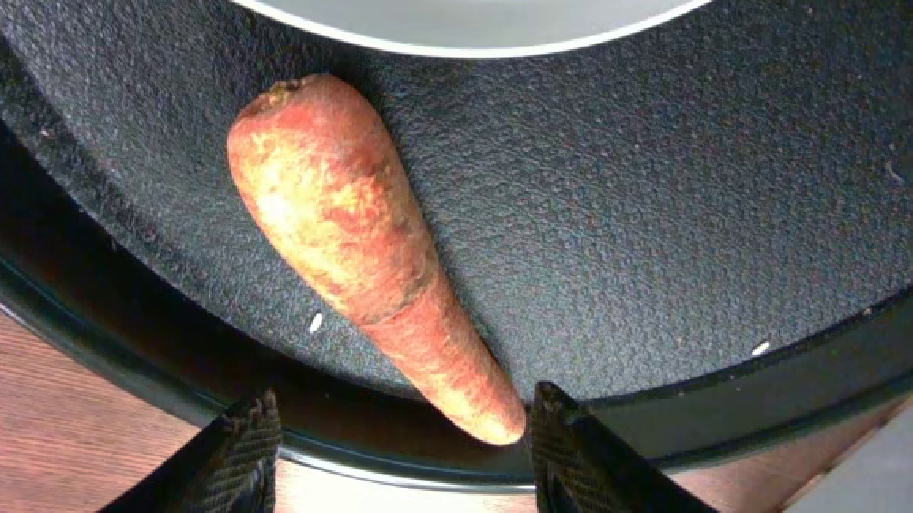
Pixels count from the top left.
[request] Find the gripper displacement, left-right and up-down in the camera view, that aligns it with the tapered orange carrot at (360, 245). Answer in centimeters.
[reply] Left by 0.8 centimeters / up by 2.8 centimeters.
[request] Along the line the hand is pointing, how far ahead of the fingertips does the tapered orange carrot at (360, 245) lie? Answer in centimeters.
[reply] Around 1.4 centimeters.
